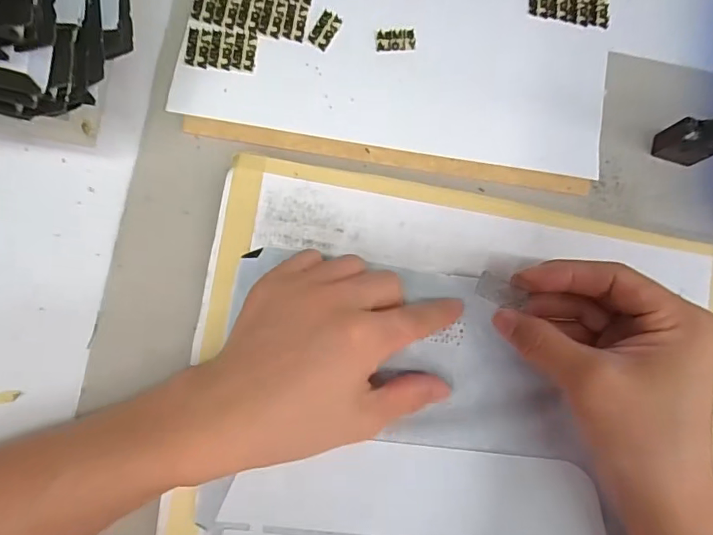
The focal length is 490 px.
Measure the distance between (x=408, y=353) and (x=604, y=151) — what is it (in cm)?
19.7

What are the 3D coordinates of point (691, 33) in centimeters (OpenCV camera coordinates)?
(22.9, -15.9, 34.8)

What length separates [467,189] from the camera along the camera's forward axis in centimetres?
33.1

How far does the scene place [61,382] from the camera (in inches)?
11.08

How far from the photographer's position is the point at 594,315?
0.281 meters

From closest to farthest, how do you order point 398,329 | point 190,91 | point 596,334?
point 398,329
point 596,334
point 190,91

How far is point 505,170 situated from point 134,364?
0.268 metres

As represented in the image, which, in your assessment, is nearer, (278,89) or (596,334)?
(596,334)

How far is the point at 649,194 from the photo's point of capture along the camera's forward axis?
0.347 meters

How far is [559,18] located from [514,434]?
287mm

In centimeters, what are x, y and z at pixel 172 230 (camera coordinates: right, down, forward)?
(-11.4, -2.3, 30.4)

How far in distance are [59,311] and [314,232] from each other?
6.32 inches

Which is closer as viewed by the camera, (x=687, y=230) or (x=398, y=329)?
(x=398, y=329)

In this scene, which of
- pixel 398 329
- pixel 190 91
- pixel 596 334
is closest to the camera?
pixel 398 329

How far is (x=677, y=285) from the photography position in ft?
1.060

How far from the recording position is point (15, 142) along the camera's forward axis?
300mm

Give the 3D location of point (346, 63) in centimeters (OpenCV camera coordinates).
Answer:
(-0.7, -13.7, 33.5)

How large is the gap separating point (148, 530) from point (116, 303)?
0.131 metres

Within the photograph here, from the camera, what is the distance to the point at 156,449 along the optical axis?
224mm

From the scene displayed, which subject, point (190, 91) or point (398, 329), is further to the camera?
point (190, 91)

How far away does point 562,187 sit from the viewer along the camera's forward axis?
0.335 meters

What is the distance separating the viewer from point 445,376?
0.297 metres
